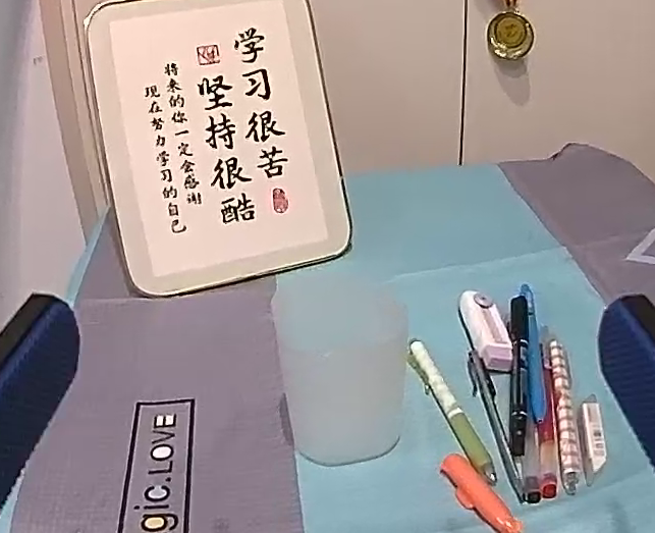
The white cabinet located at (x=629, y=25) sits deeper in the scene than the surface at (x=379, y=507), by forty-one centimetres.
The framed calligraphy sign located at (x=214, y=136) sits forty-nine centimetres from the camera.
The nearer to the camera, of the green pen located at (x=450, y=410) and the translucent plastic cup located at (x=341, y=379), is the translucent plastic cup.
Measured from the camera, the small white eraser located at (x=591, y=430) is thirty-five centimetres away.
The distance between the lens and the orange marker located at (x=482, y=495) is thirty-two centimetres.
The white correction tape located at (x=485, y=324) lies at roughly forty-three centimetres from the camera.
With the surface at (x=188, y=107) set to zero depth, the surface at (x=429, y=164) sits at thirty-eight centimetres.
